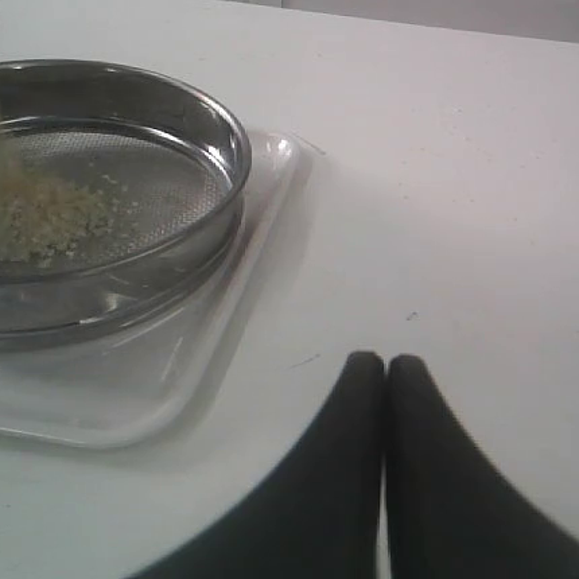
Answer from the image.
30 in forward along the gripper axis — would that still leave it short of the sieve at <128, 133>?
Answer: No.
Along the approach axis only, how far from the fingertips to the tray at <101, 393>, in inches?
Answer: 5.9
left shift needed to align gripper with the sieve at <128, 133>?
Answer: Yes.
Lateral shift needed to align the end effector with the tray, in inches? Use signs: + is right.
Answer: -4.8
